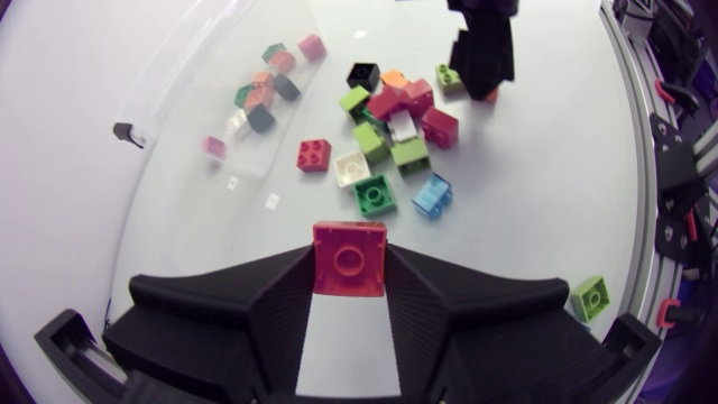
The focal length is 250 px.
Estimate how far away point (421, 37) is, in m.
0.306
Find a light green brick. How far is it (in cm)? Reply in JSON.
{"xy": [373, 144], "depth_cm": 23.8}
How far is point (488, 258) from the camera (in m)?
0.193
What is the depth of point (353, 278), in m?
0.100
